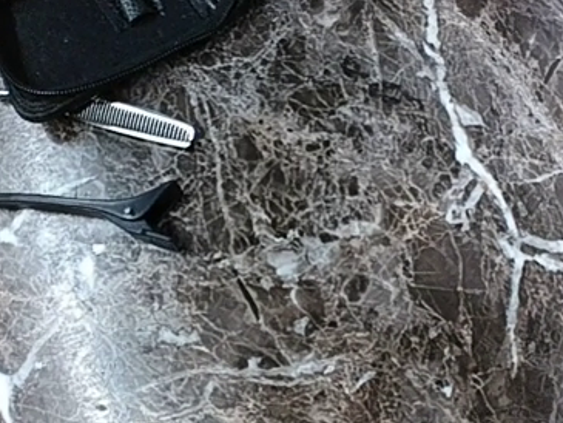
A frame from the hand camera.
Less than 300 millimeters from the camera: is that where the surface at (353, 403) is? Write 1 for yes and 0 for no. 1
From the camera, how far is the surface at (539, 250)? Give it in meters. 0.191 meters
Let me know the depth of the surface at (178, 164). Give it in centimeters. 21.3 centimeters
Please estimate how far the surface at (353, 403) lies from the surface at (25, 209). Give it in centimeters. 15.8 centimeters
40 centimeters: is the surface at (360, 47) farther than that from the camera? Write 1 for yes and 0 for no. 0
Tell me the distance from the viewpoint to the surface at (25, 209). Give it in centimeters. 21.4 centimeters
